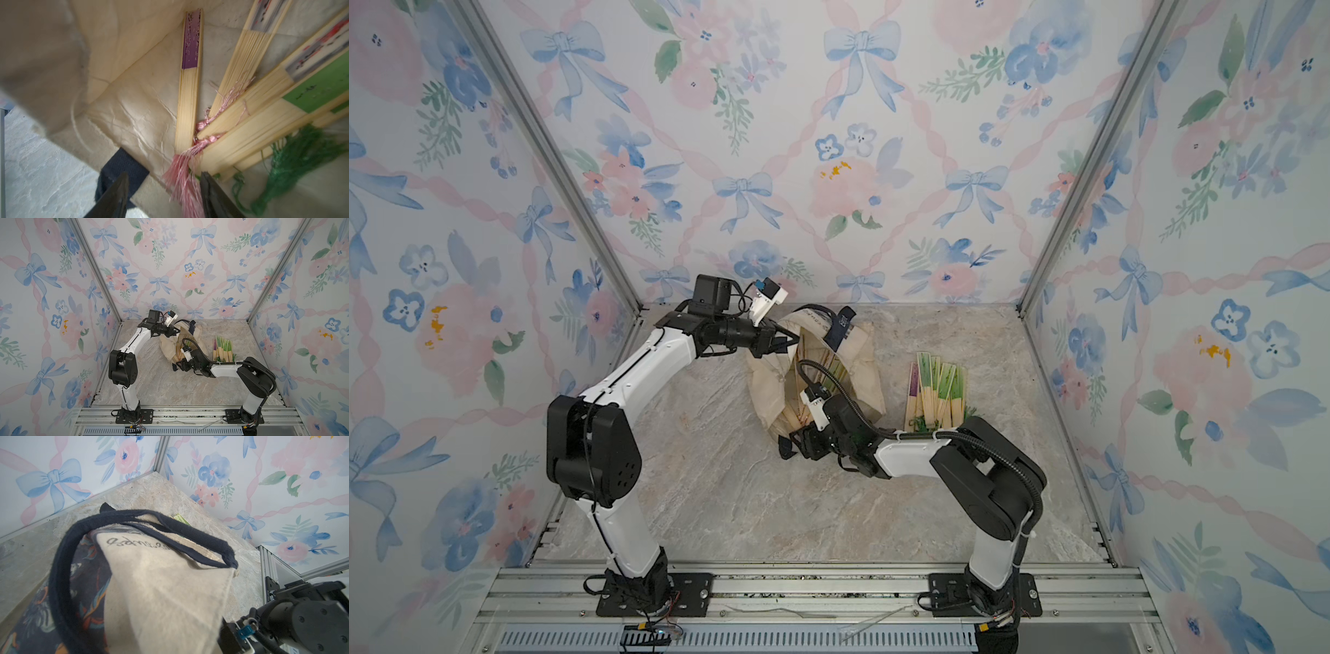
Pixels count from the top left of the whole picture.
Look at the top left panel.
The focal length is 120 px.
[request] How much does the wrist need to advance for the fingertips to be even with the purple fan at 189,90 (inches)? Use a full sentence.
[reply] Measured along the approach axis, the fingertips are short of the purple fan at 189,90 by 3.7 inches.
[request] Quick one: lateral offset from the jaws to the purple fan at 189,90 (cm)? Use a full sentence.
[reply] In the left-right direction, the purple fan at 189,90 is displaced from the claw by 2.7 centimetres to the right.
